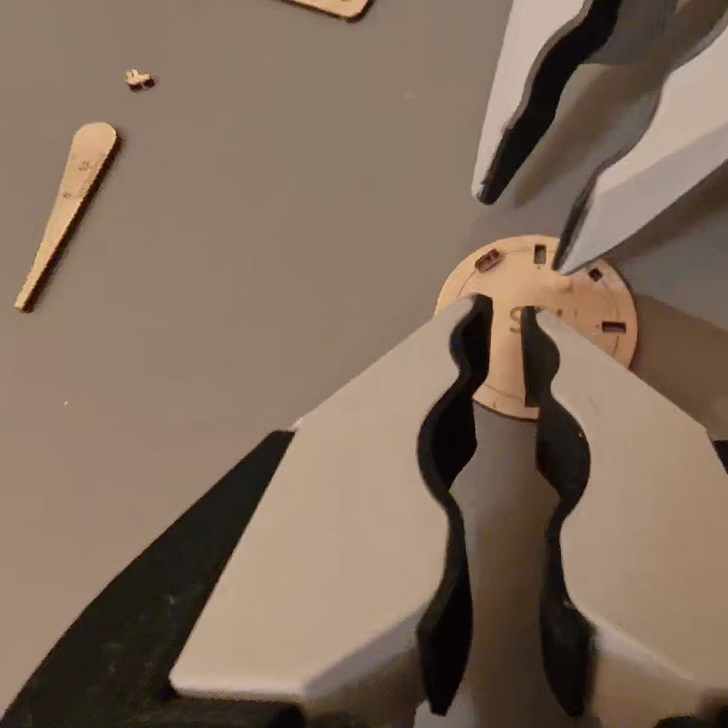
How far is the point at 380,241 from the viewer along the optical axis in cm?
19.0

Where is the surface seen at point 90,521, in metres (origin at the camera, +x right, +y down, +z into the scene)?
(-0.060, 0.037, 0.174)

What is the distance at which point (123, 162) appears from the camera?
0.703 feet

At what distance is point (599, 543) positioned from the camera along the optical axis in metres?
0.075

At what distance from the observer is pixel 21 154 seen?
0.723ft

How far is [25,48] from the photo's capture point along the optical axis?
0.237 meters

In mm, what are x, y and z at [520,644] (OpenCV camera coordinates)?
(36, 63, 144)

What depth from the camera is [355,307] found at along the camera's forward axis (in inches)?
7.24

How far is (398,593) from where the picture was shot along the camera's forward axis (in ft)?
0.241

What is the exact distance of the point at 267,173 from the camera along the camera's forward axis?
20.5cm

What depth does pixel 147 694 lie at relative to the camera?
69 millimetres

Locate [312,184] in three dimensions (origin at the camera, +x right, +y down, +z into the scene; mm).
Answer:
(-12, -51, 201)
